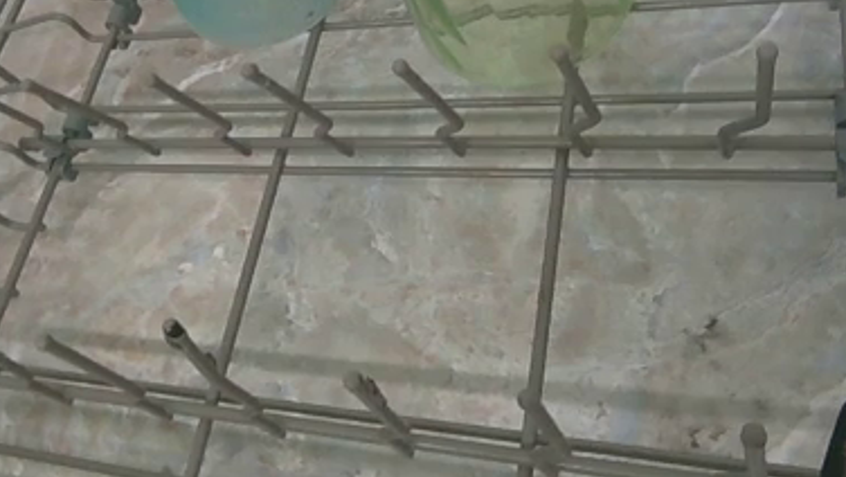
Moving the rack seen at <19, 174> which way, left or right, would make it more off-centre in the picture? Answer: left
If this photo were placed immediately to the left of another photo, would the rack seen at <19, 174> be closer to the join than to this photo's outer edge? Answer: no
